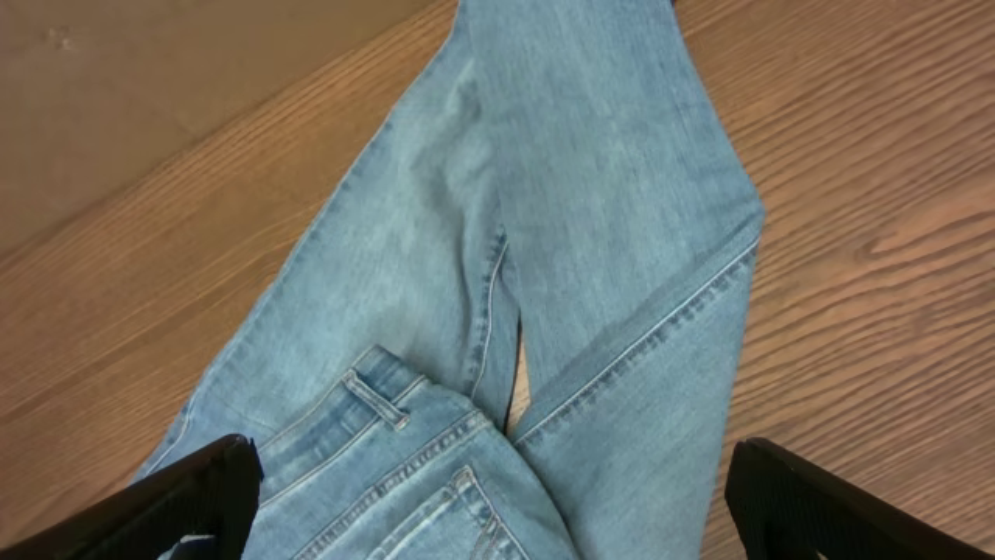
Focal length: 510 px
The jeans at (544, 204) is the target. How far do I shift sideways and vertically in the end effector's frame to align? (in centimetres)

3.7 to the right, 3.8 down

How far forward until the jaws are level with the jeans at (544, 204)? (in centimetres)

30.1

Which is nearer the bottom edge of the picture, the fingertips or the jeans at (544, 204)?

the fingertips

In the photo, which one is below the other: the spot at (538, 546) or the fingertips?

the spot at (538, 546)

